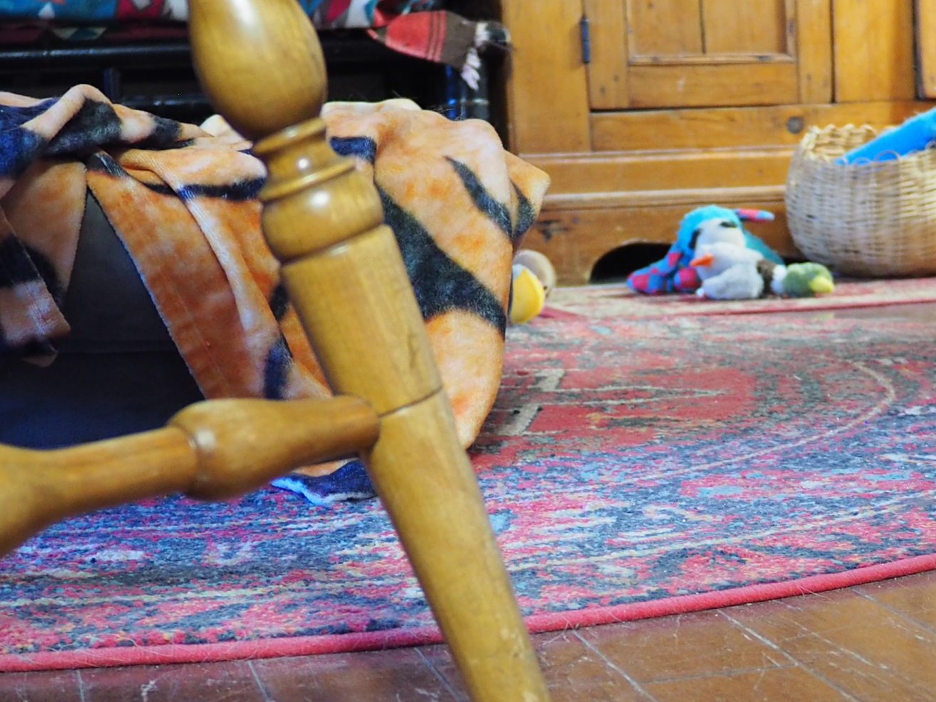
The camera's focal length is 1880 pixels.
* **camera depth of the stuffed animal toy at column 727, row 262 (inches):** 104
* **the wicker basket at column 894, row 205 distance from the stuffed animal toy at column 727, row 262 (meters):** 0.34
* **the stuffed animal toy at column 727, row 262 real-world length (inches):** 11
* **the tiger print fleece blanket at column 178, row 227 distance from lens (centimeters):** 154
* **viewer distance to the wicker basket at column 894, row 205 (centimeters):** 281
